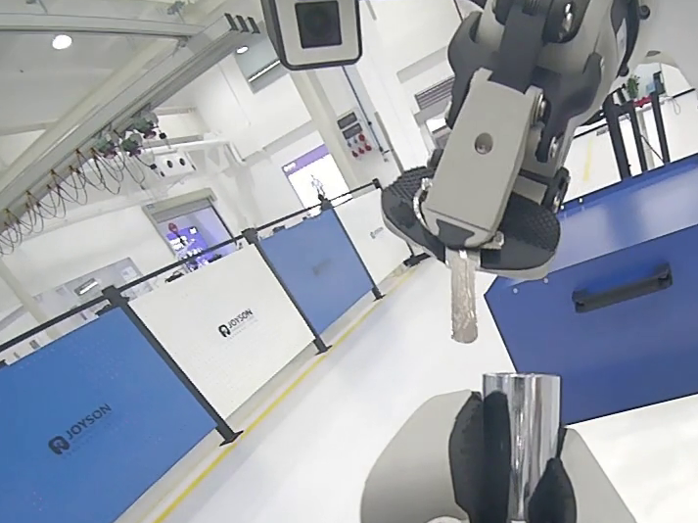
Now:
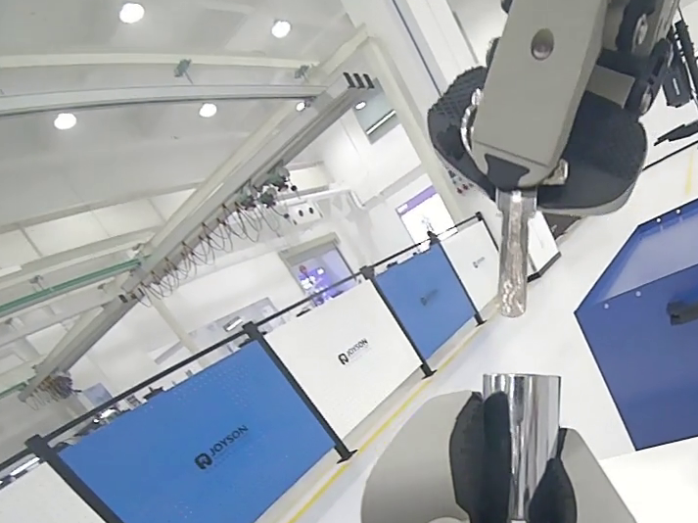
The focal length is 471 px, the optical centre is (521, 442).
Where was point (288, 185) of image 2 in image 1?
[155, 132]
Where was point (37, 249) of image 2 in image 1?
out of view
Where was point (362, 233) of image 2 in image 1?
[242, 191]
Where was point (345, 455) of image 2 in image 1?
[228, 437]
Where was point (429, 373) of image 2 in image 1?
[323, 349]
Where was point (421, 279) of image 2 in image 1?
[312, 247]
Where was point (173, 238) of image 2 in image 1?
[16, 187]
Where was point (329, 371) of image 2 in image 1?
[208, 345]
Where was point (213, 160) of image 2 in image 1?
[66, 98]
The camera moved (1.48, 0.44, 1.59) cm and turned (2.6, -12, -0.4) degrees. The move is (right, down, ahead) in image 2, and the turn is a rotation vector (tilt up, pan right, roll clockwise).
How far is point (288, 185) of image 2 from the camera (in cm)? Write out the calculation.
In image 1: (155, 132)
Lens distortion: too large to triangulate
Depth by eye ≈ 587.7 cm
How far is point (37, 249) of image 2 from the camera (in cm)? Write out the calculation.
In image 1: out of view, so can't triangulate
Depth by eye ≈ 443.2 cm
